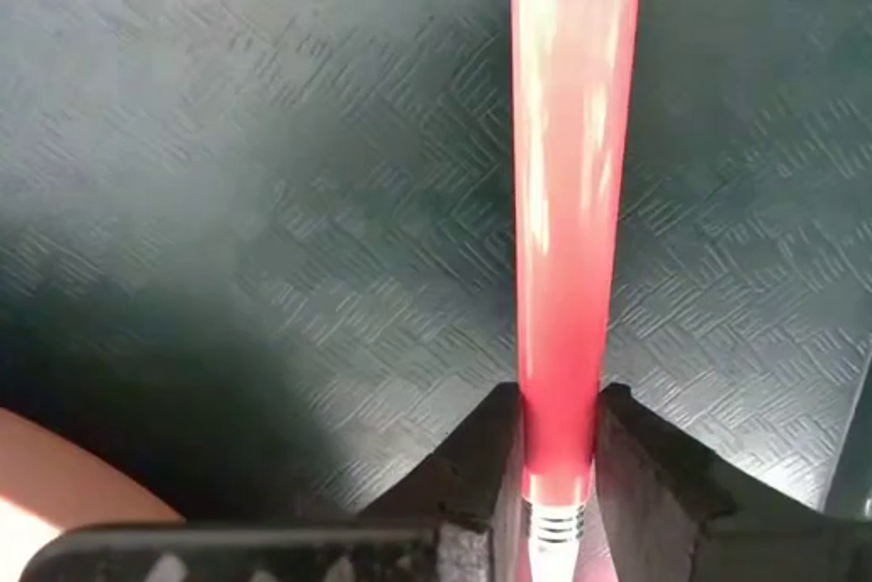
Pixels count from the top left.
what is distance of the pink-handled fork @ column 570, row 204 to the camera
Answer in cm.

8.4 centimetres.

